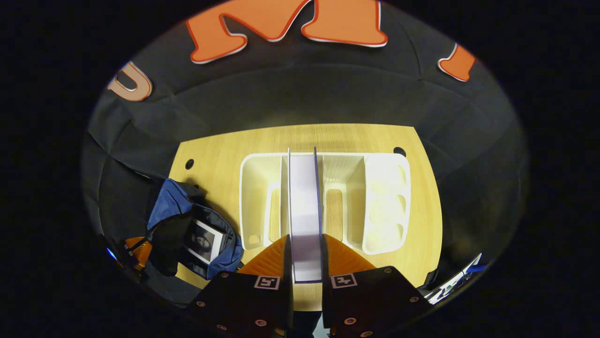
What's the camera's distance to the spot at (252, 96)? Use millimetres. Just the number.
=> 326
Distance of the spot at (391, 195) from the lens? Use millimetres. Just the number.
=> 258
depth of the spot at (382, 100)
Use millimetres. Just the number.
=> 330
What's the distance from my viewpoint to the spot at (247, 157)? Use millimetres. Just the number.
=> 282
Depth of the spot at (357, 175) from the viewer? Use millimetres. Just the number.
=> 313
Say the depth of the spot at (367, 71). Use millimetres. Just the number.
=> 228
